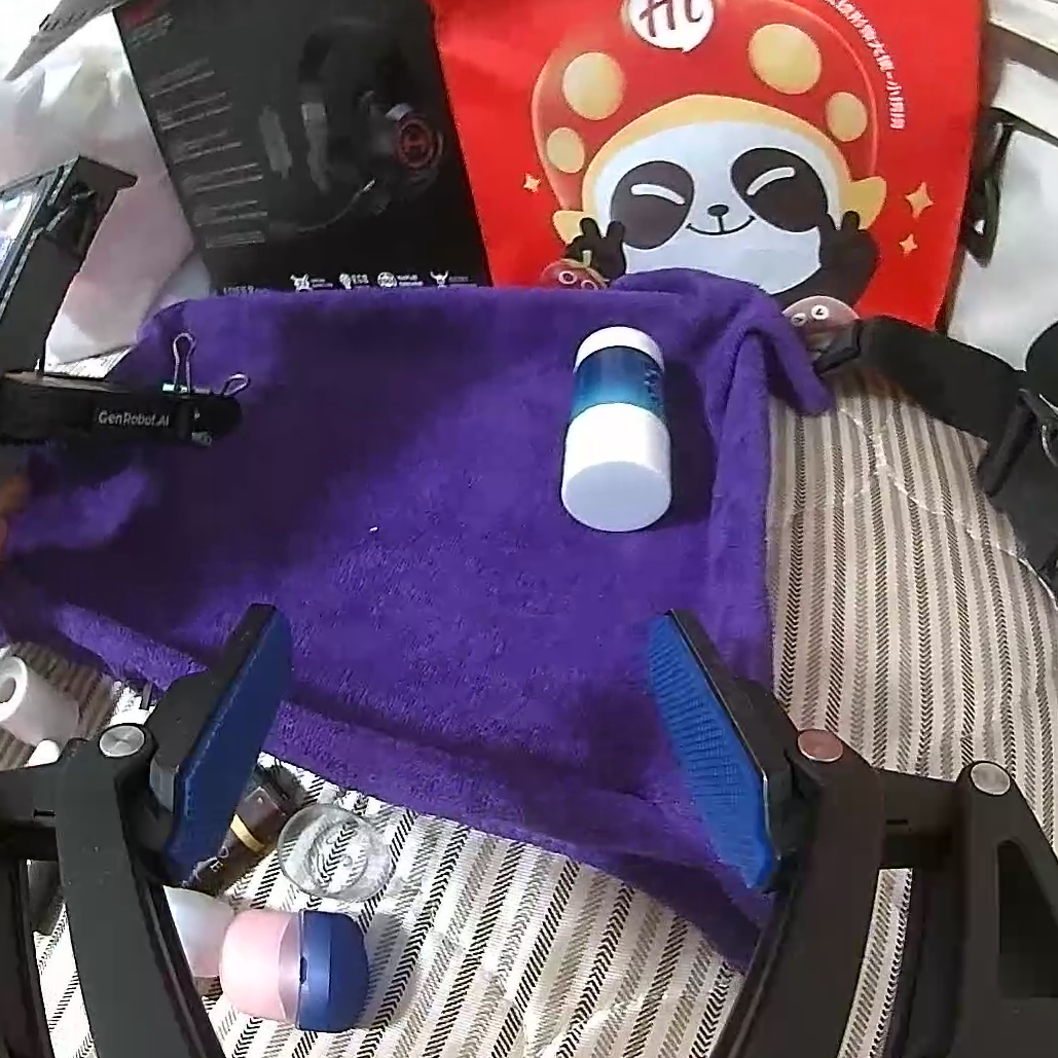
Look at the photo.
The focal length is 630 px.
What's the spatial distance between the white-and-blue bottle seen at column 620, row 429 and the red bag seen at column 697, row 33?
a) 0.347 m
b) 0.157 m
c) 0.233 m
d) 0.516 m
b
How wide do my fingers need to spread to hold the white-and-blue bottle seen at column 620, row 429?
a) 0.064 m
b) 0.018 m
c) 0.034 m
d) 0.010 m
c
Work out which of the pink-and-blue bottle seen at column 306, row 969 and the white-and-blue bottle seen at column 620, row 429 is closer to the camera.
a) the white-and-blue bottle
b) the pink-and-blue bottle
b
